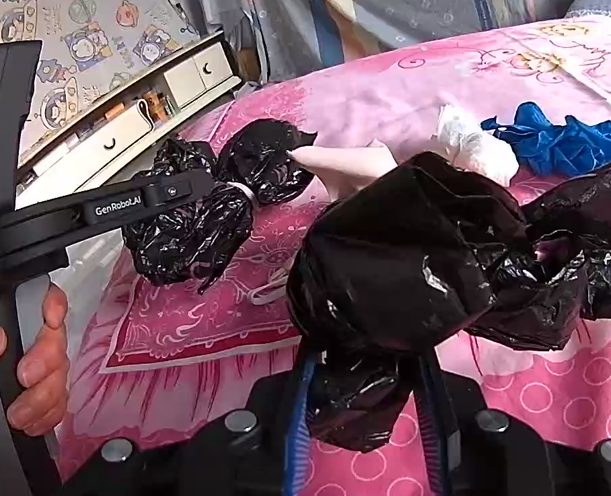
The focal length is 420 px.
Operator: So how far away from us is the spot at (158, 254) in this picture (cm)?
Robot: roughly 22.4cm
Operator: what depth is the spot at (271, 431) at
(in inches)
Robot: roughly 3.1in
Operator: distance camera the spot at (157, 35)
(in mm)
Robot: roughly 2305mm
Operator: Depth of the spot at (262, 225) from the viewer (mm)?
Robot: roughly 311mm
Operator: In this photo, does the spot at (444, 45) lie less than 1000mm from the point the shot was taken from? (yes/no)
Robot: yes
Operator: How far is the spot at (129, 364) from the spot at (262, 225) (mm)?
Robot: roughly 141mm
